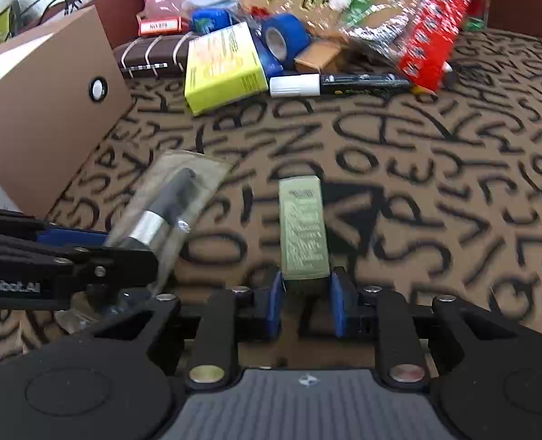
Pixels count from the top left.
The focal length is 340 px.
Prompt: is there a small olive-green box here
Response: yep

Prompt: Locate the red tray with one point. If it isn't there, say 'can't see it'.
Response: can't see it

